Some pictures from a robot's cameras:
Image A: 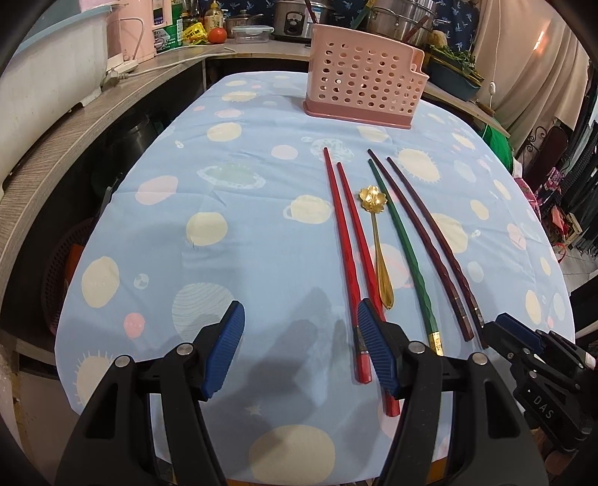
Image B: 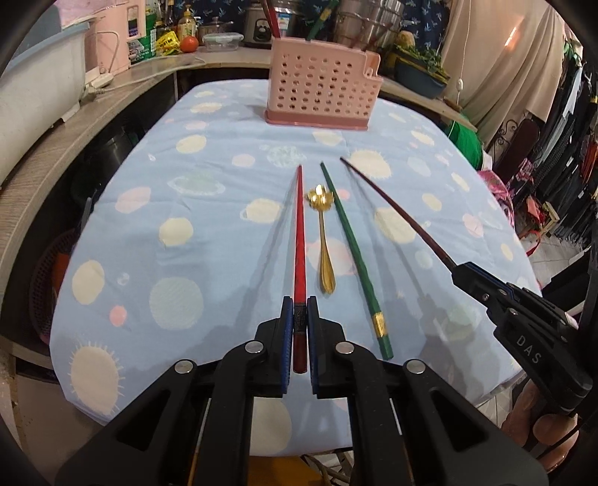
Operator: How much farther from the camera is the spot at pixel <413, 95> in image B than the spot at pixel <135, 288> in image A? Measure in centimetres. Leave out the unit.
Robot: 47.7
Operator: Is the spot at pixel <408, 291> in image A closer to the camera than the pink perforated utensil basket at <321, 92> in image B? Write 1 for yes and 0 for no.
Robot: 1
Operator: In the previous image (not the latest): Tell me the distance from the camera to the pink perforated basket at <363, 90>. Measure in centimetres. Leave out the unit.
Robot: 27.1
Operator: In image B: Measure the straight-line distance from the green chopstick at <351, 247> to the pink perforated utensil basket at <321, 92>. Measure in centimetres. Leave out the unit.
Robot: 25.2
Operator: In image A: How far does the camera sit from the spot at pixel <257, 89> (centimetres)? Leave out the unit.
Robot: 36.4
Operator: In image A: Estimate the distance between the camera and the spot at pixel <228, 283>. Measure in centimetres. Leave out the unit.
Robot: 15.4
